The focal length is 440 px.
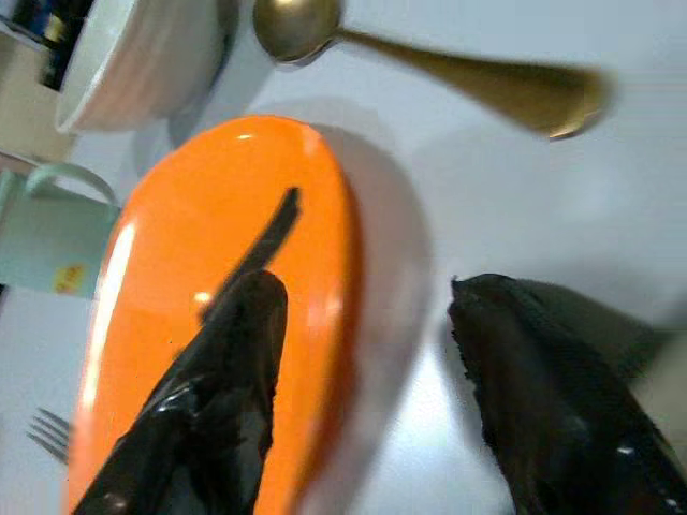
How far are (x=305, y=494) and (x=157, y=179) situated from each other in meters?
0.192

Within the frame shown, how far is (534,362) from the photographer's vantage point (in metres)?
0.068

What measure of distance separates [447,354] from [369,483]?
0.043 m

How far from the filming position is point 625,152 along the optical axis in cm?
9.2

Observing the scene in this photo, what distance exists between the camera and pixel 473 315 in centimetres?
8.6

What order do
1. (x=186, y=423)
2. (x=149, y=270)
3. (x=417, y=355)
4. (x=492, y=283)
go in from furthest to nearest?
(x=149, y=270)
(x=417, y=355)
(x=492, y=283)
(x=186, y=423)

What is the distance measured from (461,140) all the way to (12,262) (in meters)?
0.296

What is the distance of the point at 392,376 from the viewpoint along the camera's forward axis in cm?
12.4

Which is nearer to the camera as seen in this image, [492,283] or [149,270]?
[492,283]

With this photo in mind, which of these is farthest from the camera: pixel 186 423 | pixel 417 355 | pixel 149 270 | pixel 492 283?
pixel 149 270

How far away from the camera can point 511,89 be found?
4.52 inches

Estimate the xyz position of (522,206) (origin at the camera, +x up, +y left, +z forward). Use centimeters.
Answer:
(1.2, -4.4, 10.7)

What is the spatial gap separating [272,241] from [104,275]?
0.152 metres

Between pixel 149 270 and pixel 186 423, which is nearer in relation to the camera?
pixel 186 423

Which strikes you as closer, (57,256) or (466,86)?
(466,86)

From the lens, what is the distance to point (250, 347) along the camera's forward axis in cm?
7.7

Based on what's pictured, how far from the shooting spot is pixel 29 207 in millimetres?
287

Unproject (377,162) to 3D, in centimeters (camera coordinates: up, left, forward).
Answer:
(3.2, -1.2, 15.2)

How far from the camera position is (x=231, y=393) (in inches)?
2.68

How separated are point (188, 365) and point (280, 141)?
0.128 metres

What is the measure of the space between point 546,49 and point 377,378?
0.325 ft

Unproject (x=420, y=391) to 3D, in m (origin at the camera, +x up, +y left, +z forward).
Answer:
(-0.037, -0.020, 0.116)

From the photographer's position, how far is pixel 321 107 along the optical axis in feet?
0.618
